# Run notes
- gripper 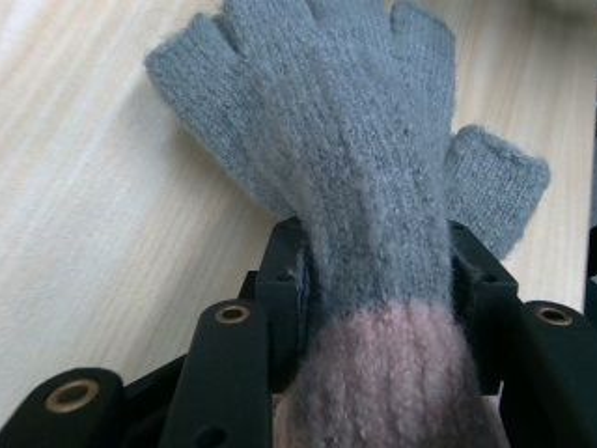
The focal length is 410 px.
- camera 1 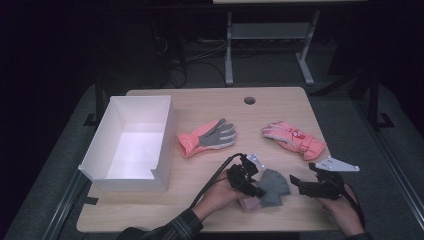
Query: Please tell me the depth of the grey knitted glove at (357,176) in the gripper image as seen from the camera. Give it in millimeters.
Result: 83 mm
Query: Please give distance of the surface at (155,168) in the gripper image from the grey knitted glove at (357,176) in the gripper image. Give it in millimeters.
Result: 77 mm
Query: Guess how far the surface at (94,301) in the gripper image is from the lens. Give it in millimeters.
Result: 118 mm
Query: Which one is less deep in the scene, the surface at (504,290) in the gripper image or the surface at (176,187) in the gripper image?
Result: The surface at (504,290) in the gripper image
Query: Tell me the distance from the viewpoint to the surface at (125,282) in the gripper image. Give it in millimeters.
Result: 121 mm
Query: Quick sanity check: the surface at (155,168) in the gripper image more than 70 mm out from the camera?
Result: Yes
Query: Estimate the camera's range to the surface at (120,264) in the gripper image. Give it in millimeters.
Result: 122 mm
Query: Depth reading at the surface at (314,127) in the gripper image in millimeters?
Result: 89 mm
